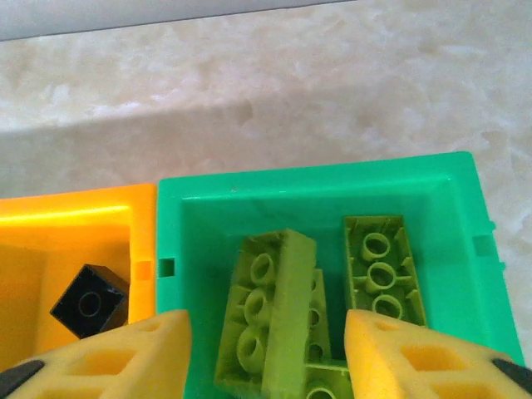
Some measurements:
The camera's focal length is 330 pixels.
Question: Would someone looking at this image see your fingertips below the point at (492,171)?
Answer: Yes.

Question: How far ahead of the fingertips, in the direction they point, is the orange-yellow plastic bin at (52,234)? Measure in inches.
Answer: 2.8in.

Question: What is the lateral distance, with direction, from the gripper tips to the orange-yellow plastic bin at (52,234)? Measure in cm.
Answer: Something like 10.7cm left.

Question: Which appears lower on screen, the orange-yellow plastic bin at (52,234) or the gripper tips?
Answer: The gripper tips are lower in the picture.

